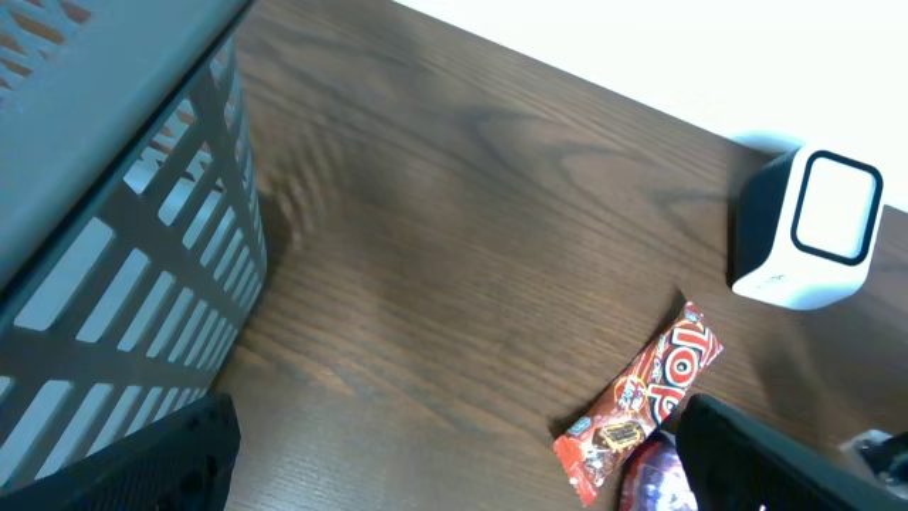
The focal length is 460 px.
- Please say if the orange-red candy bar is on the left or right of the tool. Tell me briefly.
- To reach the orange-red candy bar, the hand has to go right.
